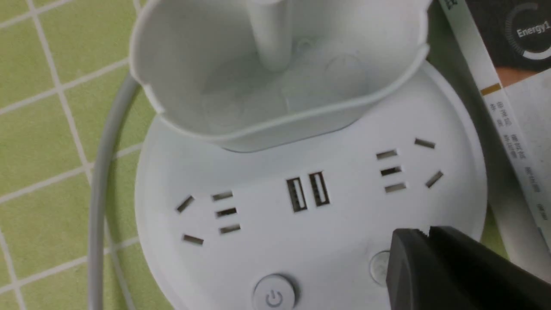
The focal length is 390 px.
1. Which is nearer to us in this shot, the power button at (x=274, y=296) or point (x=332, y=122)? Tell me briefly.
point (x=332, y=122)
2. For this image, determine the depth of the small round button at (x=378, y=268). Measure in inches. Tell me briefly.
5.7 in.
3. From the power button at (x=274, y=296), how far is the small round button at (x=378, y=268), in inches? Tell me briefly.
Roughly 1.6 in.
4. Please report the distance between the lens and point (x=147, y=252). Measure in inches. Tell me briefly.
Around 6.0 in.
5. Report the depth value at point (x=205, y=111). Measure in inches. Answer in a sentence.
Its depth is about 5.9 in.
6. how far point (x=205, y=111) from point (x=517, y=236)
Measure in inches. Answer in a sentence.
My estimate is 5.6 in.
